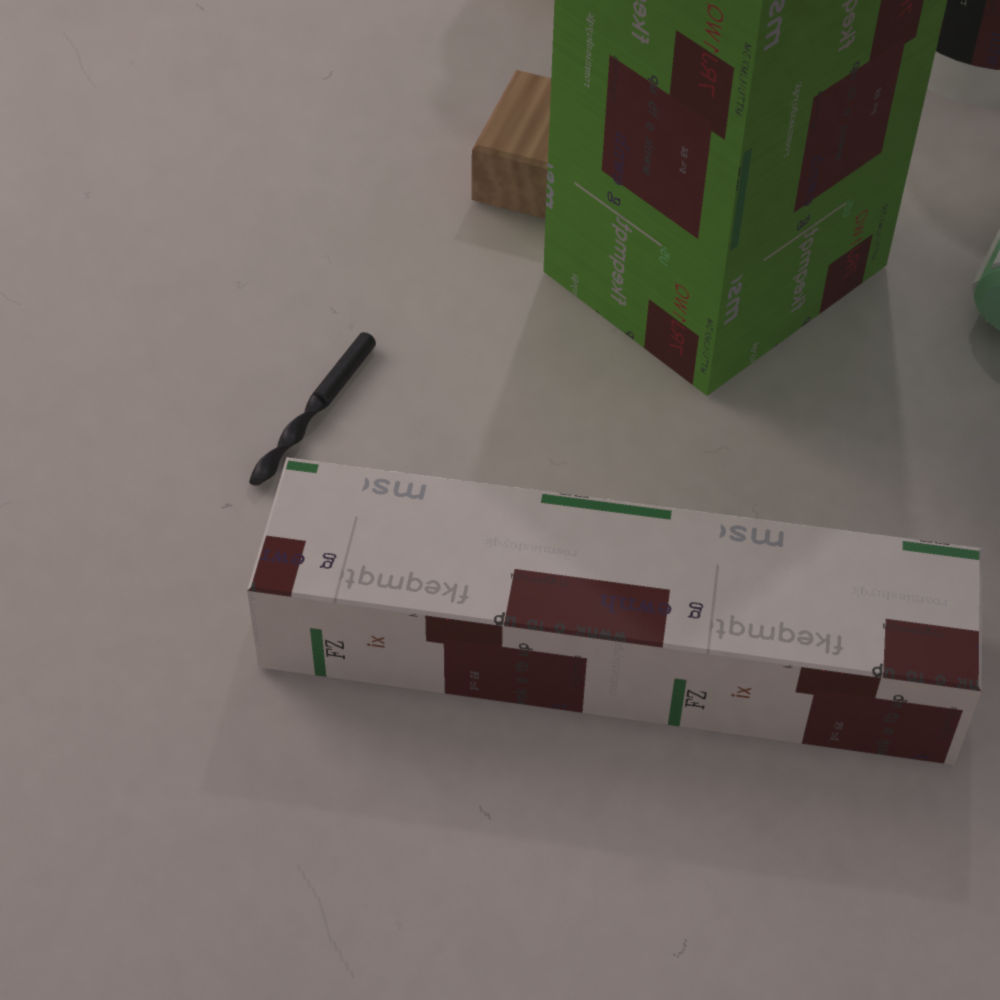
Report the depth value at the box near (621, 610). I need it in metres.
0.464 m.

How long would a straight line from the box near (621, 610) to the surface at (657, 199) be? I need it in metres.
0.119 m.

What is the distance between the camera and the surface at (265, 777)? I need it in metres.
0.474 m.

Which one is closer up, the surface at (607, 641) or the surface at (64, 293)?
The surface at (607, 641).

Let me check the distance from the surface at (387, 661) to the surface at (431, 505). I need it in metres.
0.040 m.

